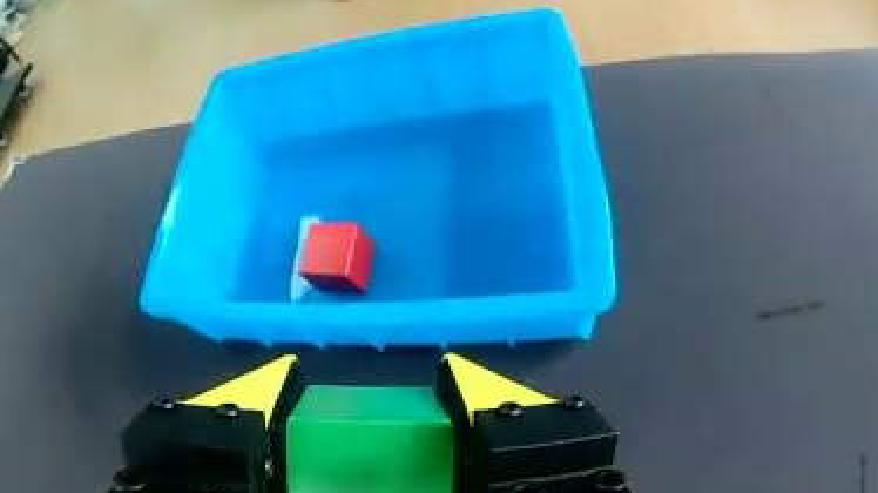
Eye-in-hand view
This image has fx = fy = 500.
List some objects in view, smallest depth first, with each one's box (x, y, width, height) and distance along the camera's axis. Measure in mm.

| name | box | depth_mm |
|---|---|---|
| red cube | [300, 221, 76, 72] | 259 |
| blue plastic bin | [141, 9, 474, 338] | 304 |

